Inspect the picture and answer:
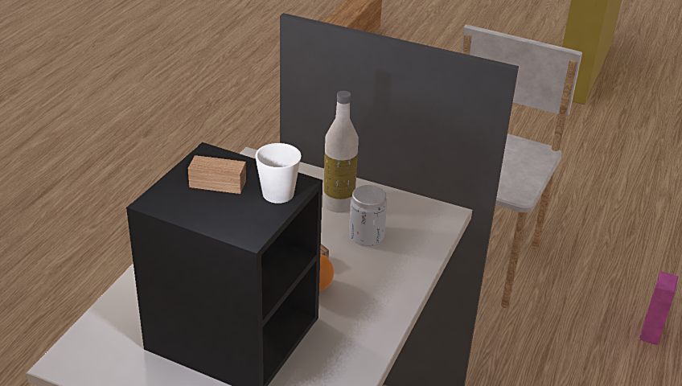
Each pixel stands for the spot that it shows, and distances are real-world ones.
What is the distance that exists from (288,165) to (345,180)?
1.640ft

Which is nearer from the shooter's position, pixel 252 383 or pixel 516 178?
pixel 252 383

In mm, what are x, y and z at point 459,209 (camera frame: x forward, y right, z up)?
(2213, 285, -40)

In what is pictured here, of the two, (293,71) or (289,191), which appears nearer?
(289,191)

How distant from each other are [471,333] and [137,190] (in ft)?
5.570

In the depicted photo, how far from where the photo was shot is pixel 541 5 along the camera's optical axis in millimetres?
5479

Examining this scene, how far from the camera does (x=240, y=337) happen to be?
164.7 cm

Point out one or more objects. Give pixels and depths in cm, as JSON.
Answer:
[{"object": "bottle", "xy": [340, 158], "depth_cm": 209.4}, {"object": "jar", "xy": [367, 215], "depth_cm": 203.0}]

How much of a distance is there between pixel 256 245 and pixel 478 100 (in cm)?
96.6

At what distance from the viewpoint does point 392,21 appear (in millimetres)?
5224

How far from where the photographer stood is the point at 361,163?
255.7 centimetres

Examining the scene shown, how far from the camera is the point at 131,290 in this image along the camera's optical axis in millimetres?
1938

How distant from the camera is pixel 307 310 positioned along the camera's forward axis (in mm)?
1871

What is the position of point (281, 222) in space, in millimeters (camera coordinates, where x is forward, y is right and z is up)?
(1582, -101, -50)

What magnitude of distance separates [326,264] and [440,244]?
0.314 meters

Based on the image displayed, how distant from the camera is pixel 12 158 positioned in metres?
3.979

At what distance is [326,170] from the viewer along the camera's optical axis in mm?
2134
